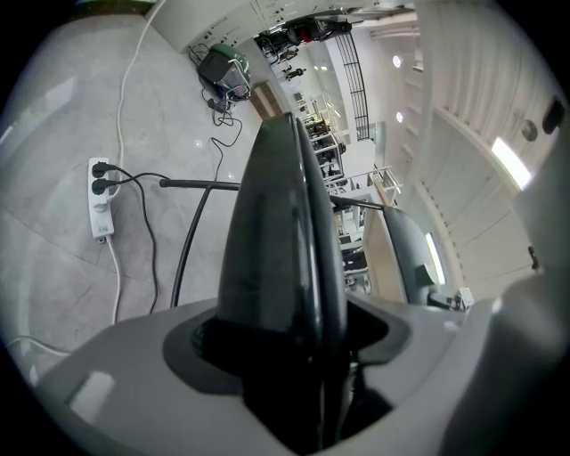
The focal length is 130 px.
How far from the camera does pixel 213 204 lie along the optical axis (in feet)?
1.691

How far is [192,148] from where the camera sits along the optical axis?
0.446m

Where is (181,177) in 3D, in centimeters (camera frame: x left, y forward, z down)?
(40.3, 39.3, -18.5)

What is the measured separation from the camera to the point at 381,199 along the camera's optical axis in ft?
2.171

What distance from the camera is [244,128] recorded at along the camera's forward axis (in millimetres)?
871

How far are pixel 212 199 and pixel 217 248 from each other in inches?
8.30

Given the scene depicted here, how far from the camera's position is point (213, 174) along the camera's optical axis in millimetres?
544

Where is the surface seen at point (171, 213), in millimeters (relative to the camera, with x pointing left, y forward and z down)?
(386, 346, -48)

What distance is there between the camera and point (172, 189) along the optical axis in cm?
35.7

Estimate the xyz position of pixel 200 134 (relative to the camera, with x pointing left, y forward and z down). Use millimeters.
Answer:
(427, 487, -442)

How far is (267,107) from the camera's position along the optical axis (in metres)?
1.200

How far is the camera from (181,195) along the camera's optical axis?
38.8 cm

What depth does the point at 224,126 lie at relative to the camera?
25.79 inches
